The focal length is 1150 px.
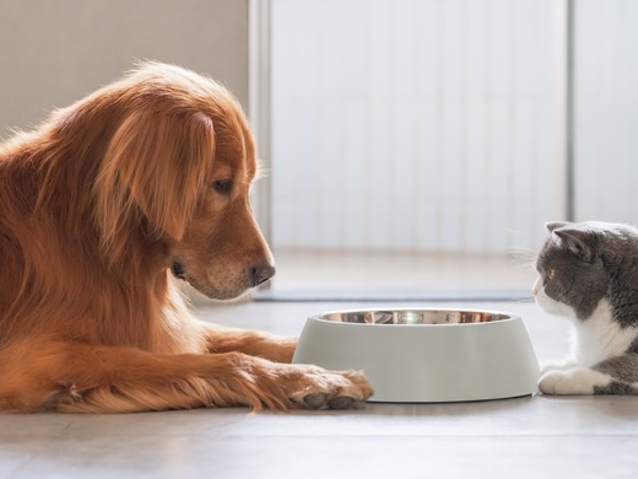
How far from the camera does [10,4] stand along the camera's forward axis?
13.3ft

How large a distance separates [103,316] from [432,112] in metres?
4.27

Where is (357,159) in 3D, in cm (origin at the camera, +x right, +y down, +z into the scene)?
(21, -44, 632)

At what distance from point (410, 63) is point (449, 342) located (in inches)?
172

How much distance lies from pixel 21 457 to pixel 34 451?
4 cm

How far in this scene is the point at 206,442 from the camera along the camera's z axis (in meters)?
1.72

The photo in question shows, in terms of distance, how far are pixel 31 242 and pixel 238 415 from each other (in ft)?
1.72

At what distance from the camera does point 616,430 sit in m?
1.77

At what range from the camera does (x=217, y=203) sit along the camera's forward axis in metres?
2.14

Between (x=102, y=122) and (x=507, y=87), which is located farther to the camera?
(x=507, y=87)

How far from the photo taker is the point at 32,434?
180 centimetres

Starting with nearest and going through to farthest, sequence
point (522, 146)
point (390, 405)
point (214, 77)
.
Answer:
point (390, 405), point (214, 77), point (522, 146)

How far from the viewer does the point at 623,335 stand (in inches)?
83.6

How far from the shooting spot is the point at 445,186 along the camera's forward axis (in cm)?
616

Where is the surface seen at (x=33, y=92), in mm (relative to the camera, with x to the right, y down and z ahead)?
(-997, -513, 4056)

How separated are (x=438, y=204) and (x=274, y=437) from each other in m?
4.51

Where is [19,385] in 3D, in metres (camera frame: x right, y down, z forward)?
(-0.51, 0.25, 1.99)

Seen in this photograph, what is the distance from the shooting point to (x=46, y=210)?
2.14 metres

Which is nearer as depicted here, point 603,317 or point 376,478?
point 376,478

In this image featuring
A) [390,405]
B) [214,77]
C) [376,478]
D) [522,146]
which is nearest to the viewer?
[376,478]

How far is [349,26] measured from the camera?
628 centimetres

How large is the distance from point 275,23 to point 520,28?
4.47 feet
